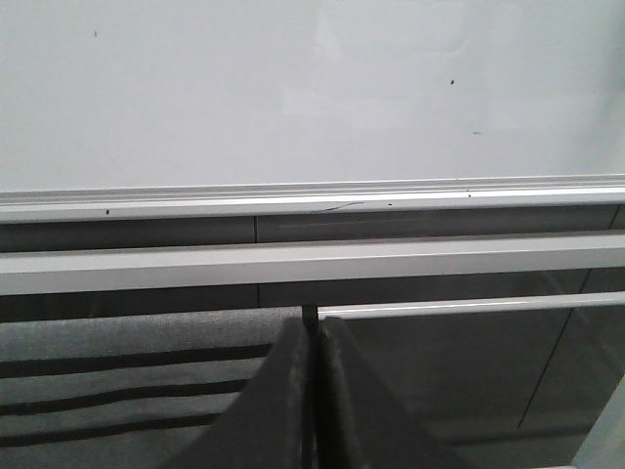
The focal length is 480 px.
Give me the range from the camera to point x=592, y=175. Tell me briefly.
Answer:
Close to 0.301 metres.
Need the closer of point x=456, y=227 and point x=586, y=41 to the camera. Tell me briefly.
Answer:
Point x=586, y=41 is closer.
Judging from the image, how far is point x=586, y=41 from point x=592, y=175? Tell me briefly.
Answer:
Somewhere around 0.086 metres.
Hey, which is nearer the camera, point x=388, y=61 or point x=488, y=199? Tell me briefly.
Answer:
Closer: point x=388, y=61
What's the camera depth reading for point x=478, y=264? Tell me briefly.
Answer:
0.326 metres.
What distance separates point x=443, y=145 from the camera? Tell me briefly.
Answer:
Looks like 0.284 metres.
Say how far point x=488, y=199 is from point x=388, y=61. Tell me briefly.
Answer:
~0.110 metres
